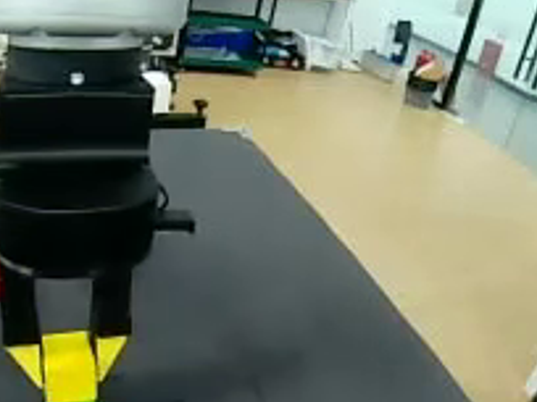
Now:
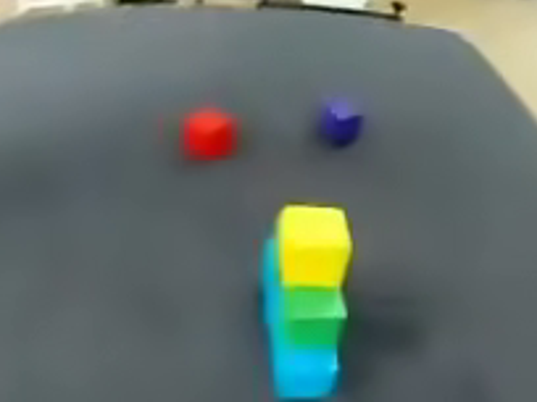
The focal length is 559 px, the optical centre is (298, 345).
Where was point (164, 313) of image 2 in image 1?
out of view
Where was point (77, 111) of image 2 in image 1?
out of view
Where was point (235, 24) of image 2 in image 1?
hidden
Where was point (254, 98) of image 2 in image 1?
hidden
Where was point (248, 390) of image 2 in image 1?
out of view
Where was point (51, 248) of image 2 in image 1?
out of view
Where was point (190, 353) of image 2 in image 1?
out of view
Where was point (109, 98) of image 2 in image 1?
out of view
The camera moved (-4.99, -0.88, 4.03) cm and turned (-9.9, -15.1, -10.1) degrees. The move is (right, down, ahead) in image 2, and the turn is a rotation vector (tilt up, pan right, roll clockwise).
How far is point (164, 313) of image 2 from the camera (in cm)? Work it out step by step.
Match in image 1: out of view, so can't triangulate
Depth ≈ 34.3 cm
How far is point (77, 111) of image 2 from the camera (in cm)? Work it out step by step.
Match in image 1: out of view, so can't triangulate
Depth ≈ 46.7 cm
